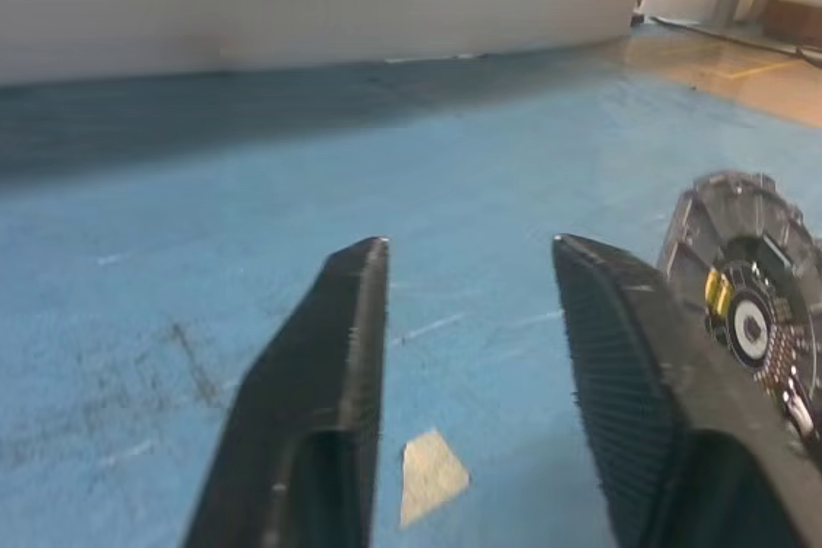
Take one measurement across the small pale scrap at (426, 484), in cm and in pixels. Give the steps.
Real size ~ 2.3 cm
Opposite edges: (404, 449), (439, 505)
Size in pixels = sqrt((439 - 404)**2 + (505 - 449)**2) = 66 px
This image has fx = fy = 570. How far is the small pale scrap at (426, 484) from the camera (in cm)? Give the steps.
Depth = focal length * real size / size in pixels = 570 * 2.3 / 66 = 19.9 cm
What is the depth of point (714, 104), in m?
0.626
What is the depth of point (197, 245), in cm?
30.2
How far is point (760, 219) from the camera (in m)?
0.173
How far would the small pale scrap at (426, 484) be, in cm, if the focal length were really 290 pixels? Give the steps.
Depth = focal length * real size / size in pixels = 290 * 2.3 / 66 = 10.1 cm
